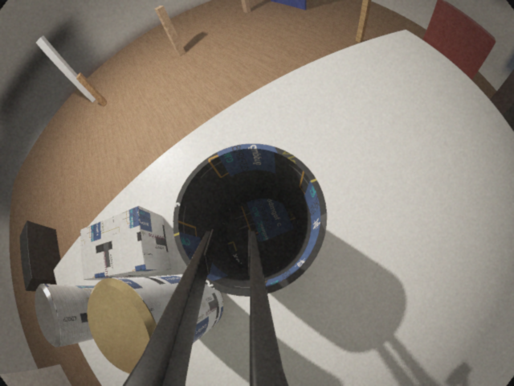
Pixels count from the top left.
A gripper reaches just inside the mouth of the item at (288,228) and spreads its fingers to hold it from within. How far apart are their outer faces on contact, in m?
~0.085 meters

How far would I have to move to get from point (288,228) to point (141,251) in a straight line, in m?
~0.149 meters

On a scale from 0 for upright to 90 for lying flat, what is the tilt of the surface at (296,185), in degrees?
~3°

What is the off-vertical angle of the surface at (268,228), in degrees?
~90°

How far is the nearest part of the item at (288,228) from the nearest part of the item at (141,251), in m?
~0.070 meters

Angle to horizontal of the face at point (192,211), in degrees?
~88°

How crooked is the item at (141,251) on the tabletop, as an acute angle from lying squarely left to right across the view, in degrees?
~16°

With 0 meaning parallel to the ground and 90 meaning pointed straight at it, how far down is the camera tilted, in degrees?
~69°

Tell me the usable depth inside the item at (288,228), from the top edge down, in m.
~0.093 meters

